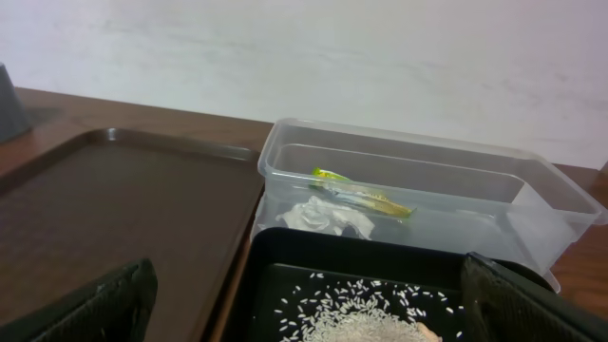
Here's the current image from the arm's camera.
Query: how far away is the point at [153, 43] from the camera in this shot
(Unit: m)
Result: 0.559 meters
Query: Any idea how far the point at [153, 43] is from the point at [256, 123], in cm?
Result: 23.6 centimeters
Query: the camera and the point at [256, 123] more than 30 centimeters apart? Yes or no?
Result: yes
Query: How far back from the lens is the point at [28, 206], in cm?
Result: 34.3 centimeters
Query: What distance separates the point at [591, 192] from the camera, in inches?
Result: 20.2 inches
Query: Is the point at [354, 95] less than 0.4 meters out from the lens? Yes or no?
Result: no
